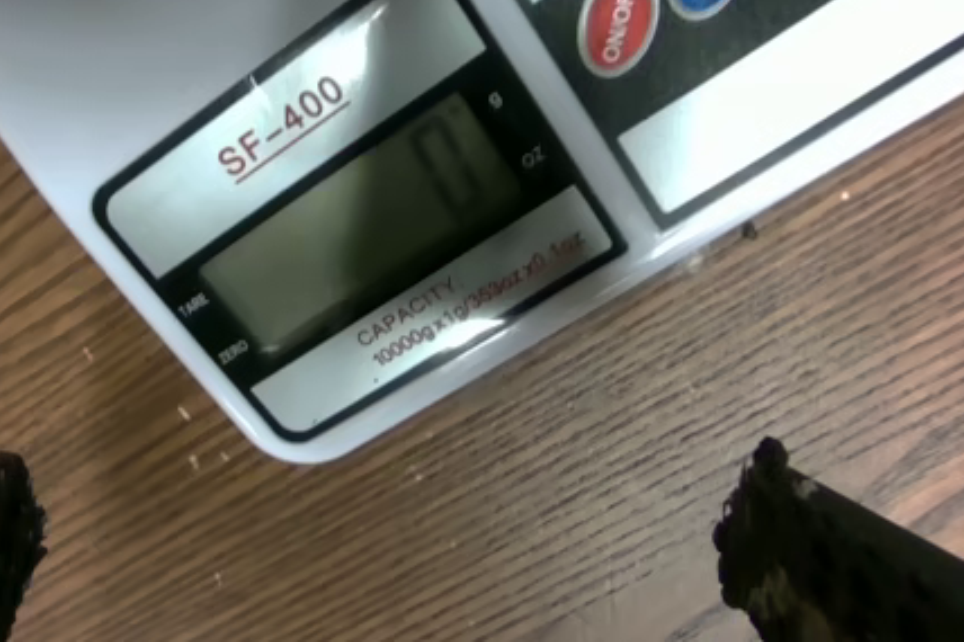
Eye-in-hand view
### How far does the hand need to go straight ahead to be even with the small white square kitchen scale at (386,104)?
1.5 inches

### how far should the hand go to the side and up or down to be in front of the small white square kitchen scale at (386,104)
0.0 inches to the left and 1.6 inches up

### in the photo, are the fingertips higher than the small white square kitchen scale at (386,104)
no

